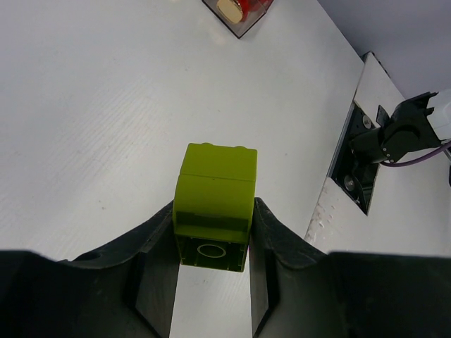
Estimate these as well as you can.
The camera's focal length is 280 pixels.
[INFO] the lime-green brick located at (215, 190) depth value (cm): 10.9
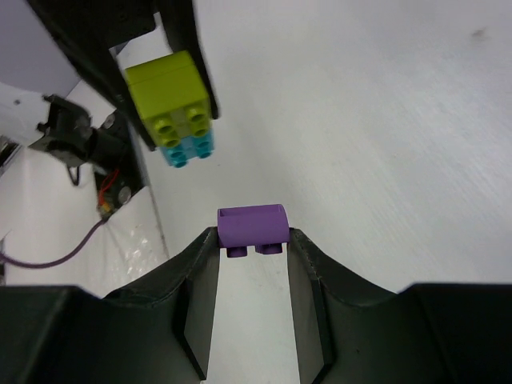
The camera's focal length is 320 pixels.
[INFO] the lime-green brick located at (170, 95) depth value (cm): 14.8
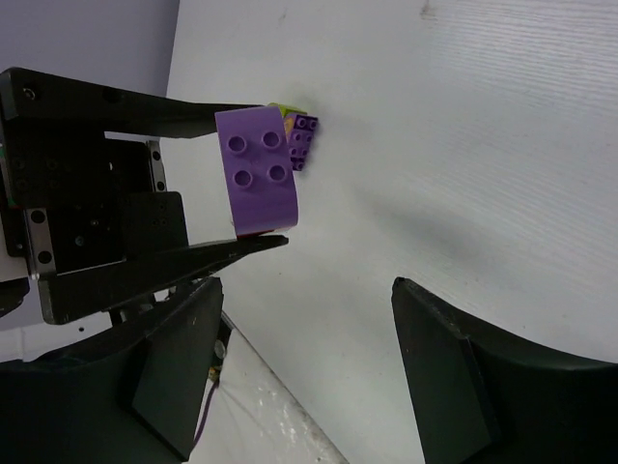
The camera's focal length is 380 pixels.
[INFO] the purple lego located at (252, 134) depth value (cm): 17.8
